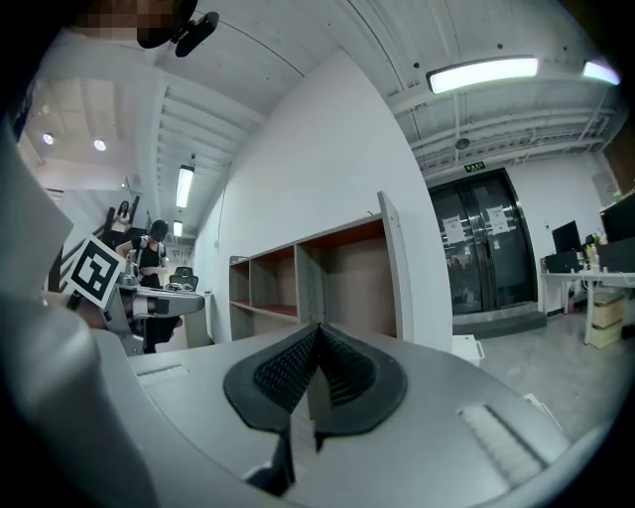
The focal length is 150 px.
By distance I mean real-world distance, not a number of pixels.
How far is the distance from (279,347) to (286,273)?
0.576 metres

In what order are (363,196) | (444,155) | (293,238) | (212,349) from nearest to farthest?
(212,349)
(363,196)
(293,238)
(444,155)

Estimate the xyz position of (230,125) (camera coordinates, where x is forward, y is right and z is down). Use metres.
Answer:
(1.322, -1.064, -1.480)

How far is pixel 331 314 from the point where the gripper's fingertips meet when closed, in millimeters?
384

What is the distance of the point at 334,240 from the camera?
0.404 m

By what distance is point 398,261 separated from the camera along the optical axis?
25.4 centimetres

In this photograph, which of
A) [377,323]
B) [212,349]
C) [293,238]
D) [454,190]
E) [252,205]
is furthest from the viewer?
[454,190]

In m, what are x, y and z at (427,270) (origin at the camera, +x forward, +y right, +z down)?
(0.303, 0.249, 0.049)

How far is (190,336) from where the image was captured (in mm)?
1074

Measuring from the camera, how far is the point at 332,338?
90mm

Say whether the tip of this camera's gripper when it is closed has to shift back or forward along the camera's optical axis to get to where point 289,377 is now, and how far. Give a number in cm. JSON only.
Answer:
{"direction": "back", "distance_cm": 3.6}

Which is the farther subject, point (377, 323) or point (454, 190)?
point (454, 190)

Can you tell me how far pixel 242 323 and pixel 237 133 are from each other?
209.8 cm

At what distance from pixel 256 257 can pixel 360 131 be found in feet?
2.092

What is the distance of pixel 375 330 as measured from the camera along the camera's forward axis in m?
0.361

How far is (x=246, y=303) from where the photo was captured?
670 mm

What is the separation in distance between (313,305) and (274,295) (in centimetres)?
30.4

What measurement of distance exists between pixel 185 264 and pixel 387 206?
5.555 meters

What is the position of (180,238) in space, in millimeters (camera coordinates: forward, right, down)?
(3530, -4201, -323)

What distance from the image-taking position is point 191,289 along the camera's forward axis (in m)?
1.398

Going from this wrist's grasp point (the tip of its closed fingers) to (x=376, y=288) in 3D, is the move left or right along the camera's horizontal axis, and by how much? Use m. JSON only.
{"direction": "right", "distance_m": 0.159}

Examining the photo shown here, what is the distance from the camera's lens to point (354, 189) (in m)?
0.462

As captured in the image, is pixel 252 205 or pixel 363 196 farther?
pixel 252 205

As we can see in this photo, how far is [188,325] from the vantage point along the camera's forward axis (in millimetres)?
1040

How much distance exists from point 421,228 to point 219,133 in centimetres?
232.0

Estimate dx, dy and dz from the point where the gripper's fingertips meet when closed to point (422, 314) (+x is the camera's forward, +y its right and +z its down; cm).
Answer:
(18.8, 24.6, 9.8)
